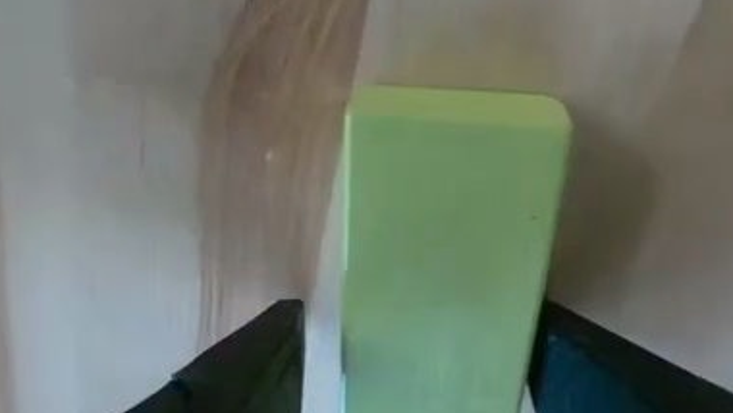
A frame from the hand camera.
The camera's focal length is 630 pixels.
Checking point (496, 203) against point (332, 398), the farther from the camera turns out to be point (332, 398).
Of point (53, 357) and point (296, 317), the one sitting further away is point (53, 357).
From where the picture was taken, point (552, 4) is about 8.3 centimetres away.
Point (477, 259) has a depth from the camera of 8.7 centimetres.
